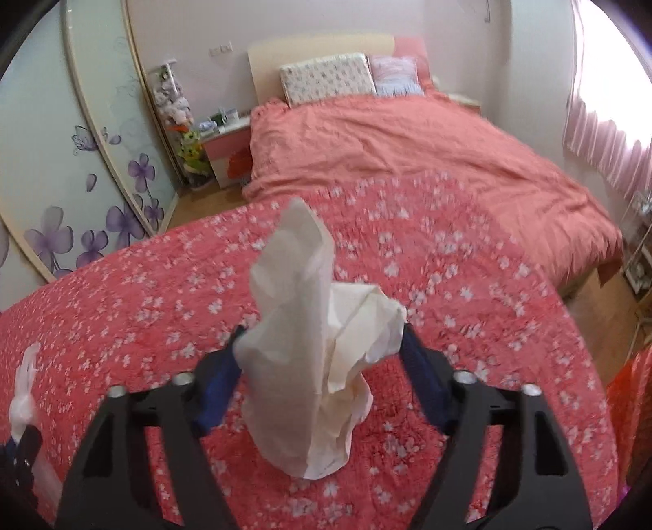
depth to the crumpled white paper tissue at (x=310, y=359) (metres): 0.08
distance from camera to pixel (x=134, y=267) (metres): 0.22
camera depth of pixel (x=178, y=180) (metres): 1.92
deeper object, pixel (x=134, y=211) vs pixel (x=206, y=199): pixel (x=206, y=199)
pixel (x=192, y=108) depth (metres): 1.56
